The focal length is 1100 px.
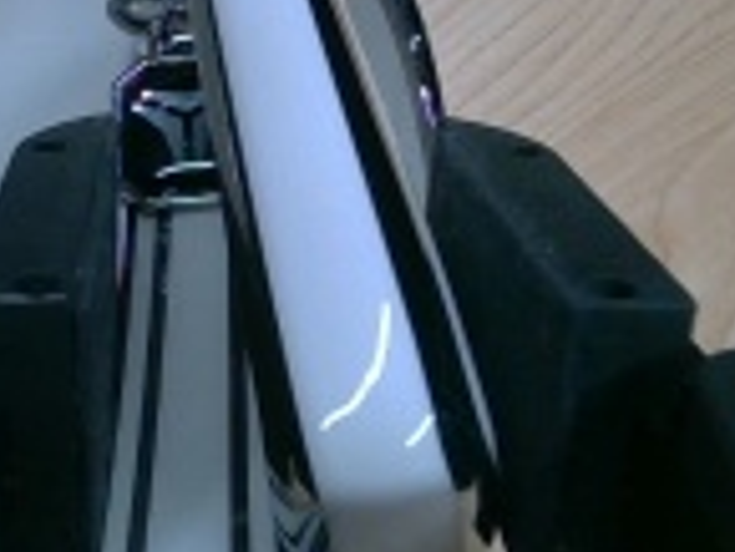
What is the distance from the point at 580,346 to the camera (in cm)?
7.8

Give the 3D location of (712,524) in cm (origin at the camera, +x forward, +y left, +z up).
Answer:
(7.3, -2.0, -1.5)

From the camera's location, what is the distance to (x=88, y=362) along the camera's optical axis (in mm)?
78

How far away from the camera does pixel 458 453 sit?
0.261ft

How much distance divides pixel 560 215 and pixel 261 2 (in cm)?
4.1

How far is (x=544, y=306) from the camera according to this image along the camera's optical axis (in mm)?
82

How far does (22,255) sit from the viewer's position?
0.258 feet

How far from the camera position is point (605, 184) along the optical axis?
260mm

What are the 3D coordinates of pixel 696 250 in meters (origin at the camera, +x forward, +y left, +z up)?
(0.259, -0.070, 0.007)

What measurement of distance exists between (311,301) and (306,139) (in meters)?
0.02

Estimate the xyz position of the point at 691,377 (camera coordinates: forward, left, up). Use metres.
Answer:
(0.079, -0.021, -0.006)

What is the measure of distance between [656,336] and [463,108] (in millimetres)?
185

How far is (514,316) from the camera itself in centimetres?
8.7

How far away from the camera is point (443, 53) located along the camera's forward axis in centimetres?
26.4

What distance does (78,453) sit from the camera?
0.251 feet

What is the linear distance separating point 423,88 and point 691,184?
0.12 metres
